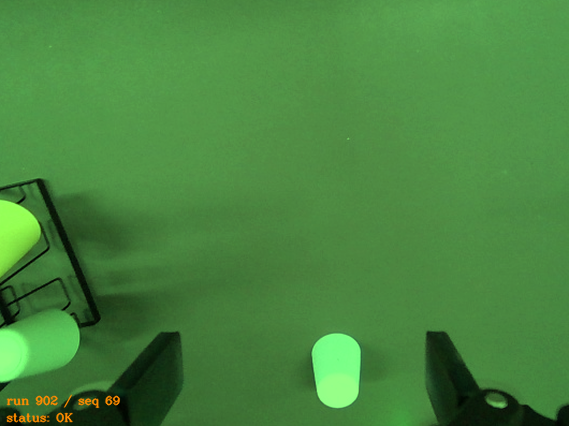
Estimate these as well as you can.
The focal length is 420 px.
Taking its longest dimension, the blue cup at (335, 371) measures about 10.7 centimetres.
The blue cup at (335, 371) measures 6.6 centimetres across.
